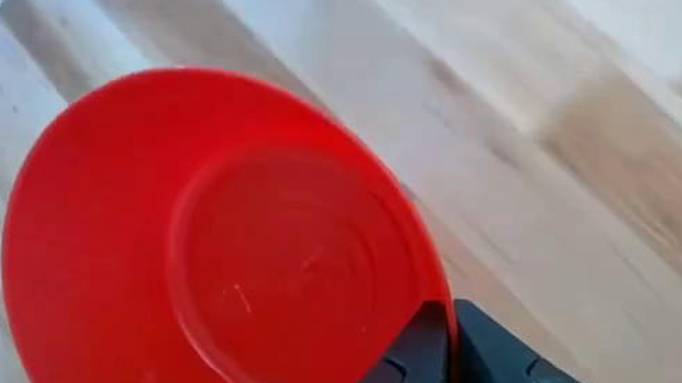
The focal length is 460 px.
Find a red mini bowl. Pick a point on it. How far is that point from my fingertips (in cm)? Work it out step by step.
Where the fingertips would meet: at (452, 322), depth: about 10.9 cm
Red mini bowl: at (223, 270), depth: about 13.8 cm
Ahead = object depth - fingertip depth = 13.8 - 10.9 = 2.9 cm
Right of the fingertips: about -6.7 cm
Down from the fingertips: about -1.1 cm
Total distance = sqrt(ahead^2 + right^2 + down^2) = sqrt(2.9^2 + (-6.7)^2 + (-1.1)^2) = 7.4 cm
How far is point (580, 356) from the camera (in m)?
0.155
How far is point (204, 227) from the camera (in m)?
0.137
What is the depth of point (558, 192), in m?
0.162
